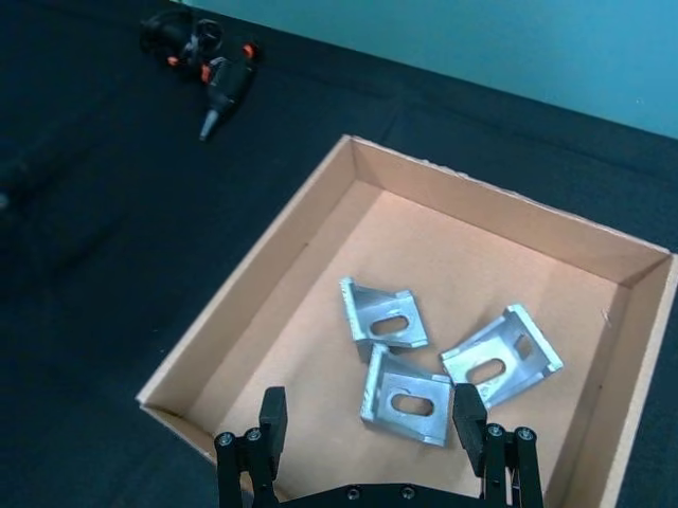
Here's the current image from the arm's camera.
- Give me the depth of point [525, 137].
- 12in.
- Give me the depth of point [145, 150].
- 14in.
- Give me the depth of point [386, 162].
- 11in.
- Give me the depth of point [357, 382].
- 9in.
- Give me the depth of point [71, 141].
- 14in.
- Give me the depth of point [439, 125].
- 13in.
